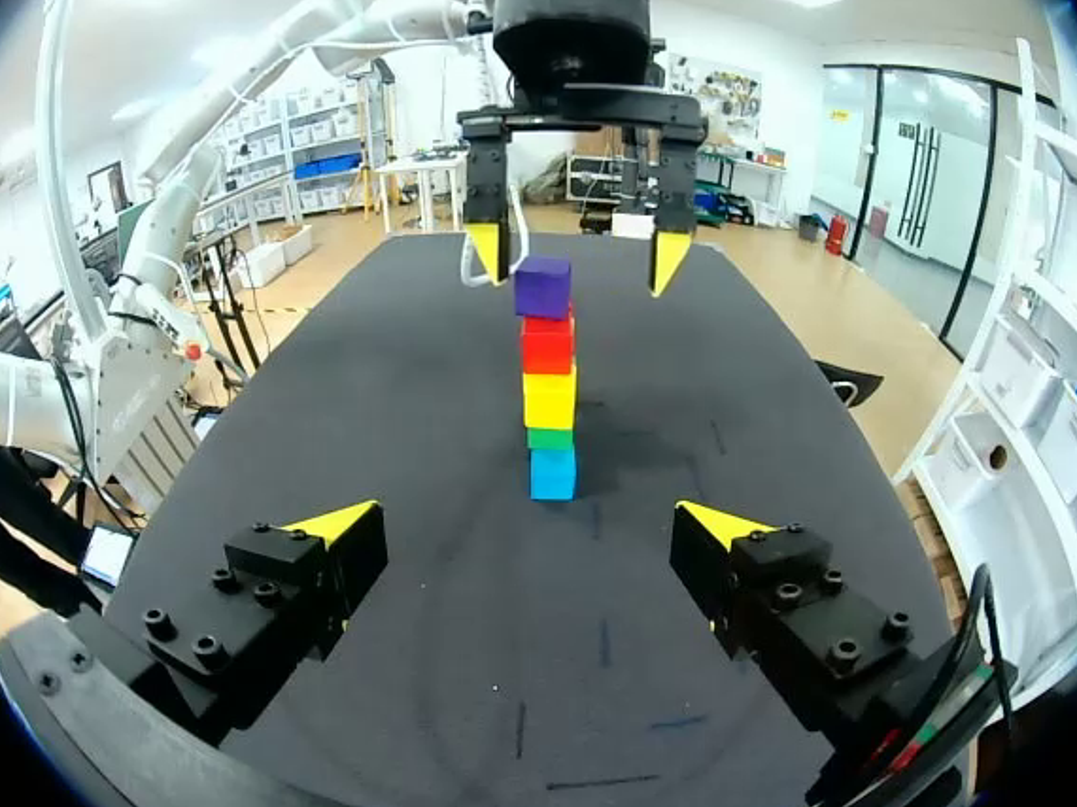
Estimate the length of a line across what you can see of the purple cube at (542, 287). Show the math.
True size ≈ 3.2 cm
Edges: (514, 287), (569, 287)
Apparent size = 569 - 514 = 55 px
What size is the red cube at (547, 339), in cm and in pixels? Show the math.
True size ≈ 3.1 cm
Edges: (547, 320), (547, 373)
Apparent size = 373 - 320 = 53 px
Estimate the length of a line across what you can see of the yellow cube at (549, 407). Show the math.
True size ≈ 3.4 cm
Edges: (549, 375), (549, 428)
Apparent size = 428 - 375 = 53 px
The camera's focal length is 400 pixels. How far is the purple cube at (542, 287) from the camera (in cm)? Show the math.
Depth = focal length * true size / apparent size = 400 * 3.2 / 55 = 23.3 cm
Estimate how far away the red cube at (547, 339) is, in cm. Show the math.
Depth = focal length * true size / apparent size = 400 * 3.1 / 53 = 23.4 cm
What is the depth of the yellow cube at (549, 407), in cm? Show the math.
Depth = focal length * true size / apparent size = 400 * 3.4 / 53 = 25.7 cm
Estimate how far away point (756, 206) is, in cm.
385.9
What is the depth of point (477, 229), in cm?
20.9
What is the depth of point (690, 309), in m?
0.517
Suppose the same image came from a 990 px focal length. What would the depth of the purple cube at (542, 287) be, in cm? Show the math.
Depth = focal length * true size / apparent size = 990 * 3.2 / 55 = 57.6 cm
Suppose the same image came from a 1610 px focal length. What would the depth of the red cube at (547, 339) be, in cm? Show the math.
Depth = focal length * true size / apparent size = 1610 * 3.1 / 53 = 94.2 cm
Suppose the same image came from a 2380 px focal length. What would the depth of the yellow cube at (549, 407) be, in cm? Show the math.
Depth = focal length * true size / apparent size = 2380 * 3.4 / 53 = 152.7 cm
